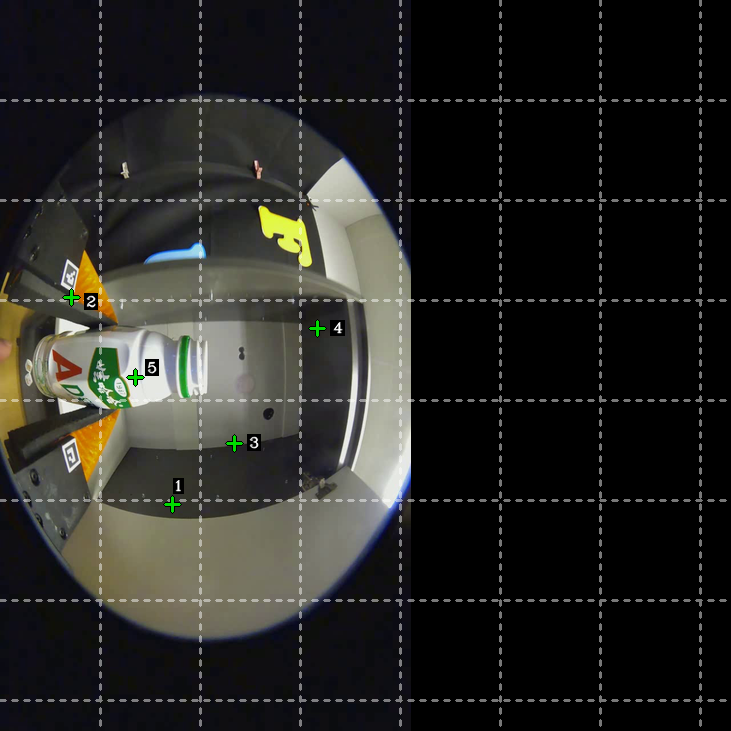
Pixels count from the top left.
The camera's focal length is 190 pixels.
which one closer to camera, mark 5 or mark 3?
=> Mark 5 is in front.
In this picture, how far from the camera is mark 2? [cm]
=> 6.7cm or so.
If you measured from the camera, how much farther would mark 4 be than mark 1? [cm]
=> It's 12.7cm farther away.
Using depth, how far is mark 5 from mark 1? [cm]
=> 30.8cm or so.
